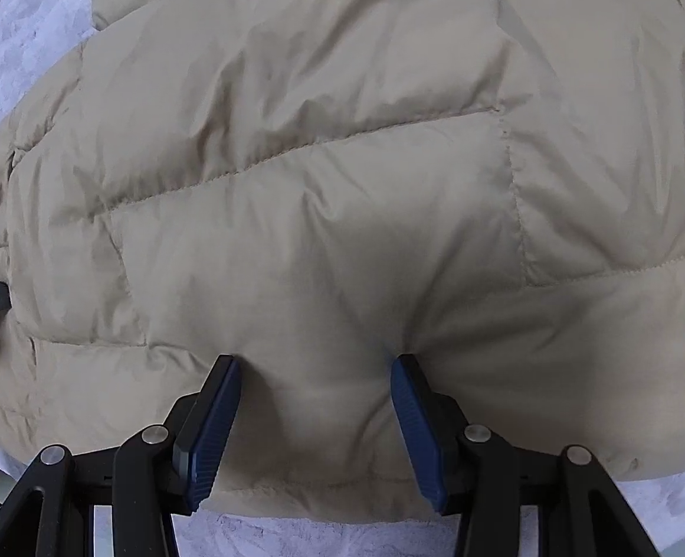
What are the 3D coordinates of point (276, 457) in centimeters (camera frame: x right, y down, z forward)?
(-2.3, 6.5, 12.1)

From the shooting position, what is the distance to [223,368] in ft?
0.36

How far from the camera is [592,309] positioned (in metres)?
0.09

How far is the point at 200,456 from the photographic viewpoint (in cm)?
7.3

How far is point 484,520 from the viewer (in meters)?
0.05

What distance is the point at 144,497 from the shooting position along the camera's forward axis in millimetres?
53

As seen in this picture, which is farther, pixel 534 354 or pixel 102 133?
pixel 102 133

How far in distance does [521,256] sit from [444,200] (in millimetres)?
26

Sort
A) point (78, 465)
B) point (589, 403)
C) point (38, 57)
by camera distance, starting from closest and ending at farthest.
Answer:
point (78, 465)
point (589, 403)
point (38, 57)

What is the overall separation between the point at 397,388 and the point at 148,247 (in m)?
0.10

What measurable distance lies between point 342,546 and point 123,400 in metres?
0.12

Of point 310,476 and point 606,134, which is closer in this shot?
point 606,134

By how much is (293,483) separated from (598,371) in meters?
0.11

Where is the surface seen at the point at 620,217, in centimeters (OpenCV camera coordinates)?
(7.4, -1.6, 7.5)

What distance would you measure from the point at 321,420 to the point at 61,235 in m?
0.15

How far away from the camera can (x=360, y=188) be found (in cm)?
9.8

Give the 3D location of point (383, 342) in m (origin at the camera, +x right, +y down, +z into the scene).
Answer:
(0.012, 0.019, 0.106)

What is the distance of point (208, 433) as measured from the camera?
8.0 cm

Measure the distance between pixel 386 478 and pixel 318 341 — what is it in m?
0.06

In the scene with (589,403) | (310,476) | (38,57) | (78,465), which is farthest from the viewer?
(38,57)

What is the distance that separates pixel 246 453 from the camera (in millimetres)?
123

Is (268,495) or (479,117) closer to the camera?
(479,117)

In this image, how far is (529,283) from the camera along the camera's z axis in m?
0.09
